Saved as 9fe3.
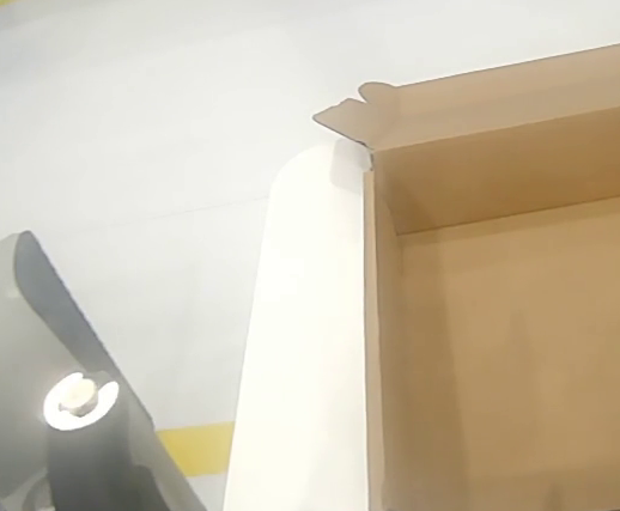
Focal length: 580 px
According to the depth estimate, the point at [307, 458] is 334 mm from the camera.
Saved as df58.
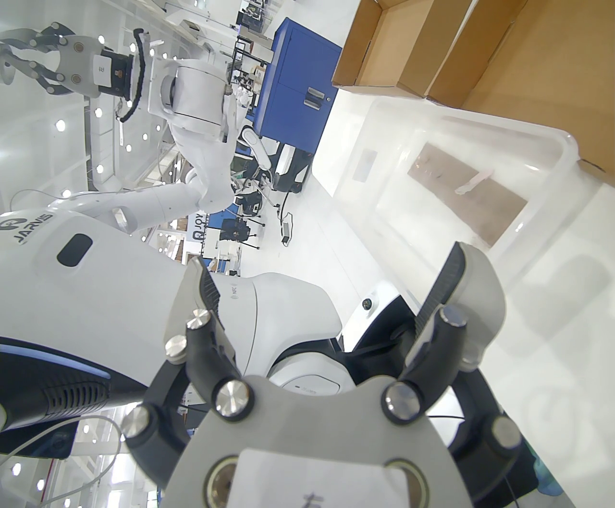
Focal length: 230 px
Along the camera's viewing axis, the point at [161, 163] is 5638 mm out.
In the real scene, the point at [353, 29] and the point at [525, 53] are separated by 461 mm, point to point.
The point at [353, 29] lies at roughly 559 mm from the camera.
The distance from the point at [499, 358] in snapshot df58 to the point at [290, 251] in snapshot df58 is 2386 mm.
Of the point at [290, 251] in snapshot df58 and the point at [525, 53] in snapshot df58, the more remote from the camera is the point at [290, 251] in snapshot df58.
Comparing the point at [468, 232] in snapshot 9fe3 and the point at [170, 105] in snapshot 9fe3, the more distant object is the point at [170, 105] in snapshot 9fe3.
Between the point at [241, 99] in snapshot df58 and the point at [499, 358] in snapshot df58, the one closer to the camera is the point at [499, 358] in snapshot df58.
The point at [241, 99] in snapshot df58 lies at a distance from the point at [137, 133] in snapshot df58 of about 4989 mm.
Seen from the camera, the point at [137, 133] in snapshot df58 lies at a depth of 5042 mm.
